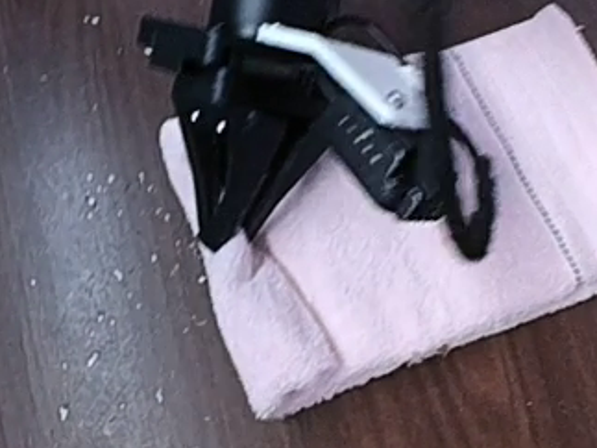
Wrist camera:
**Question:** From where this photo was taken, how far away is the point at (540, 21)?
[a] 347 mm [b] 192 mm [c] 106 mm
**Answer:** [a]

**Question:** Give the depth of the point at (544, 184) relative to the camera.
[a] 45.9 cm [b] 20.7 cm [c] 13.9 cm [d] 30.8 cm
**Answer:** [d]

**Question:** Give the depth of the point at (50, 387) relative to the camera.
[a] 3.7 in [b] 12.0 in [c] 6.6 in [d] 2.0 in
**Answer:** [b]

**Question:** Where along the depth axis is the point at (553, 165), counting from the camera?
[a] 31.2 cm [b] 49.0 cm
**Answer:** [a]

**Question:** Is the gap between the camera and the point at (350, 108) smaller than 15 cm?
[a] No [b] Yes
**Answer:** [a]

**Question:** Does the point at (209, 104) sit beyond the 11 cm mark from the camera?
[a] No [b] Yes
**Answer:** [b]

